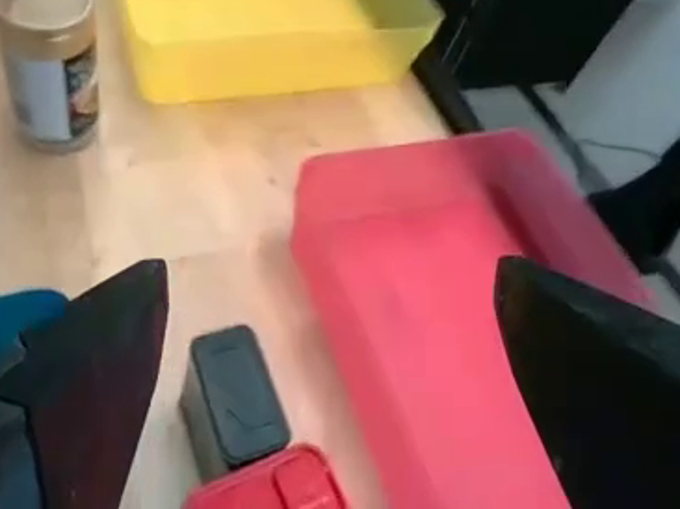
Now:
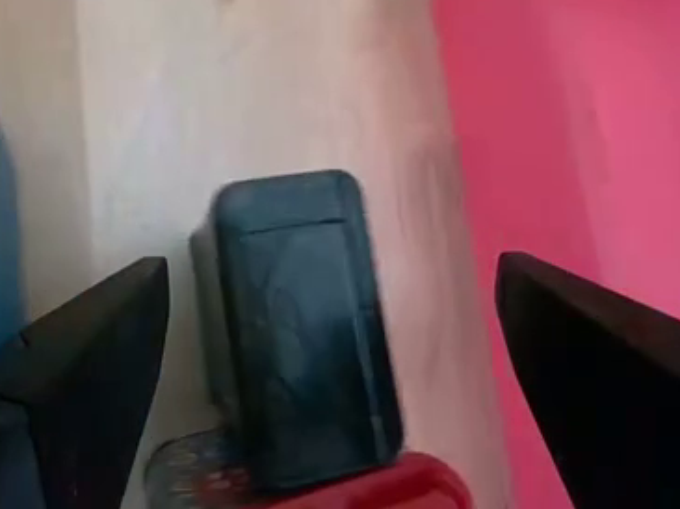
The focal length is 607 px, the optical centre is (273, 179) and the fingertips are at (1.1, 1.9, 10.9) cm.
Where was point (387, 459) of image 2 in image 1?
[283, 446]
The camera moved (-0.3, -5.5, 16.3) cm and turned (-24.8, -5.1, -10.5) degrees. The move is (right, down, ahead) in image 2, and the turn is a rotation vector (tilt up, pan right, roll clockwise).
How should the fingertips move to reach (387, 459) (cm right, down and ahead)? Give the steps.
In image 1: (283, 446)
Lens distortion: small
With the camera's turn undone = (283, 446) rotated by (24.8, 5.1, 10.5) degrees = (313, 172)
Shift in y = 172 − 459 = -287 px
Pixels from centre = 172 − 179 = -7 px
Depth = (focal length × move down − pixels from centre × move ahead) ÷ shift = (607 × (-5.5) − (-7) × 16.3) ÷ (-287) = (-3338.5 − (-114.1)) ÷ (-287) = -3224.4 ÷ (-287) = 11.2 cm
Right of the camera = (x − centre x) × depth ÷ focal length = (387 − 273) × 11.2 ÷ 607 = 2.1 cm
Down from the camera = (y − centre y) × depth ÷ focal length = (459 − 179) × 11.2 ÷ 607 = 5.2 cm
From the fingertips = (right, down, depth) − fingertips = (2.1, 5.2, 11.2) − (1.1, 1.9, 10.9) = (1.0, 3.3, 0.3) cm
Is that point where the fingertips would close? no
